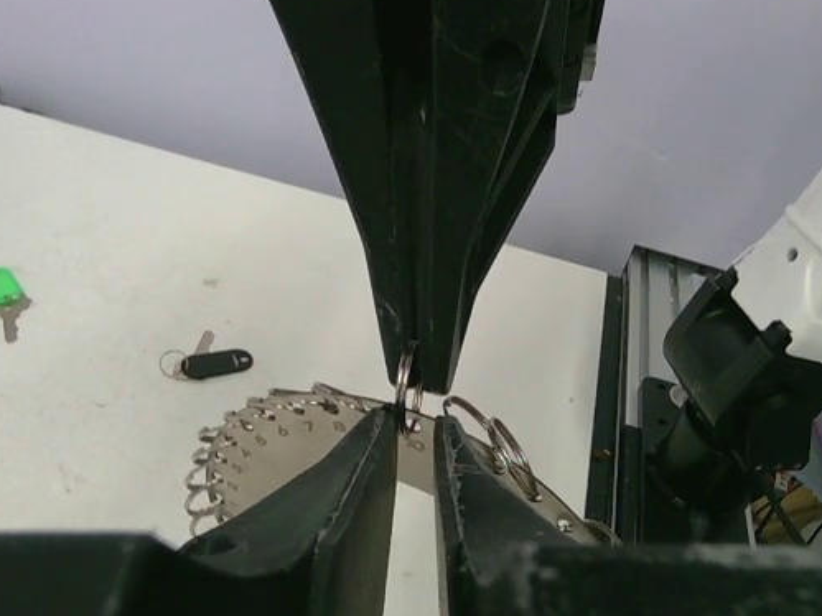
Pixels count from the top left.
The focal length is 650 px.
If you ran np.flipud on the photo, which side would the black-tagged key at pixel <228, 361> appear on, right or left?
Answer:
Left
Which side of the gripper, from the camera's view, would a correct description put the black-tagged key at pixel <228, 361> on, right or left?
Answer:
Left
